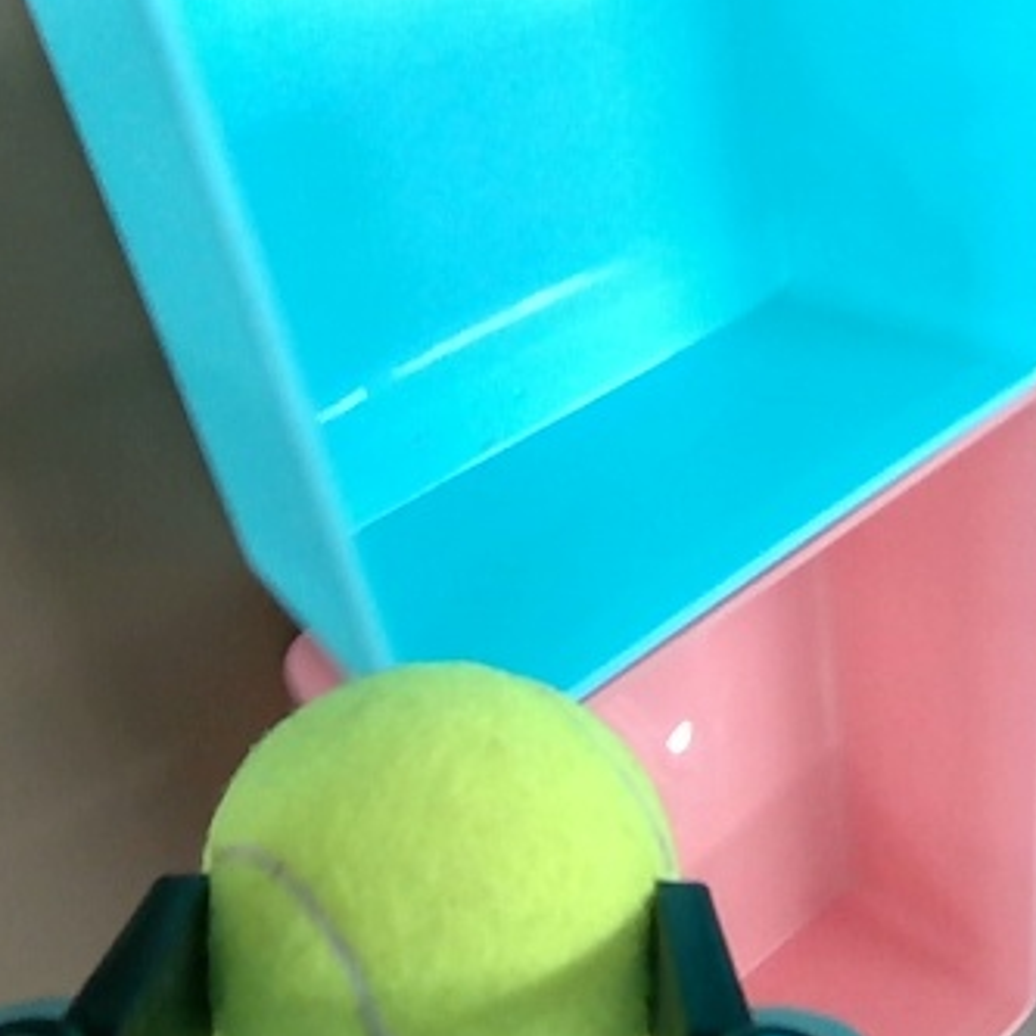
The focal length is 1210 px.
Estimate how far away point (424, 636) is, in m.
0.312
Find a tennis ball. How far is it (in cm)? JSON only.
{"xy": [434, 919], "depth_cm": 13.7}
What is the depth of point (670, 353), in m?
0.407
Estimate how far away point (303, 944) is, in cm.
13.8
